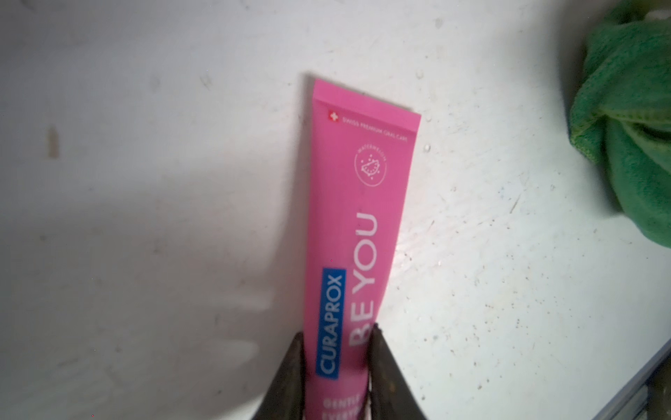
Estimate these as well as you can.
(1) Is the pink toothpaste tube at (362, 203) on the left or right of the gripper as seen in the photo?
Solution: Right
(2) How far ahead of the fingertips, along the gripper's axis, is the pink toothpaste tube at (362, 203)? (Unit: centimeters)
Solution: 1.4 centimeters
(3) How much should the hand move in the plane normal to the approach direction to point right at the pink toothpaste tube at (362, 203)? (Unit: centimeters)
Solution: Right 1.0 centimeters and up 5.1 centimeters
